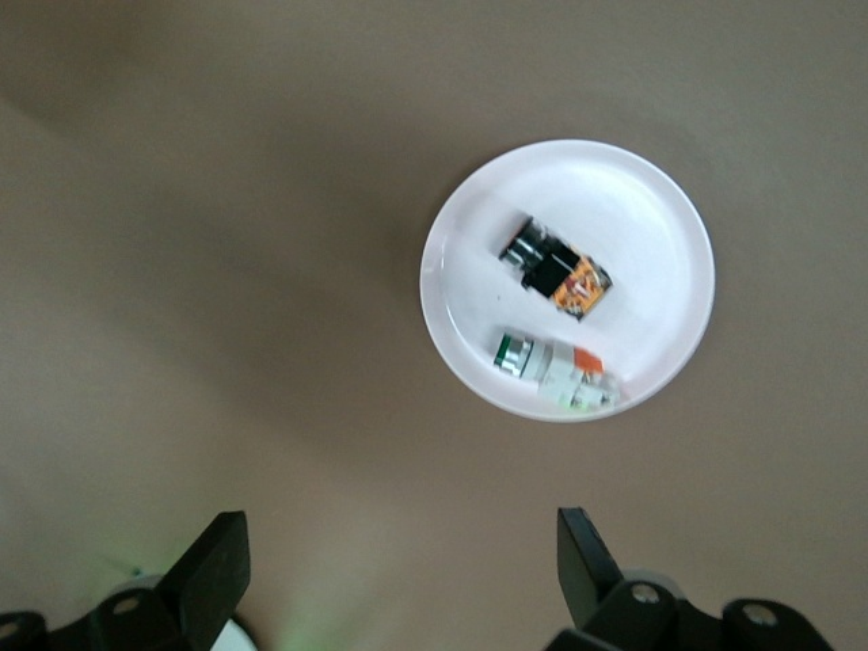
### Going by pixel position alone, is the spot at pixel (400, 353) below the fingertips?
No.

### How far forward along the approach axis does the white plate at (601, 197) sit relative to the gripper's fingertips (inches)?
7.0 in along the approach axis.

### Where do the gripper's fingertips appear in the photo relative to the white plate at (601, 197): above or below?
In the photo, the gripper's fingertips are below the white plate at (601, 197).

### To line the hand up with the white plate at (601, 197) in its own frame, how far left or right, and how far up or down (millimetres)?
It's 115 mm right and 121 mm up in the gripper's frame.

